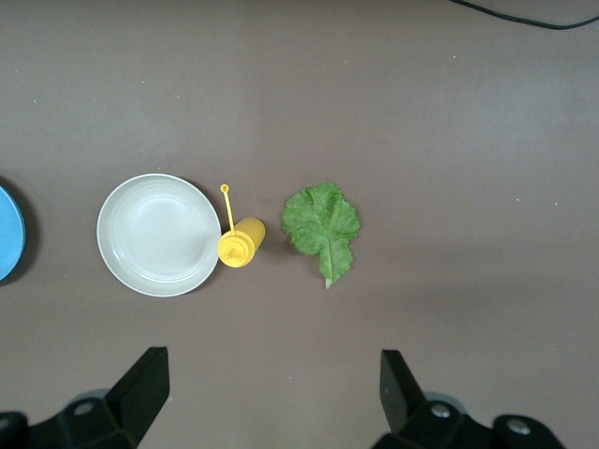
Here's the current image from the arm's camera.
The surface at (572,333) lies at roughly 61.8 cm from the camera.
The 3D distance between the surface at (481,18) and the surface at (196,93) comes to 44.8 cm.
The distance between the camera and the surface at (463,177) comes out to 57.7 cm.
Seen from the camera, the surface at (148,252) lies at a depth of 59.2 cm.
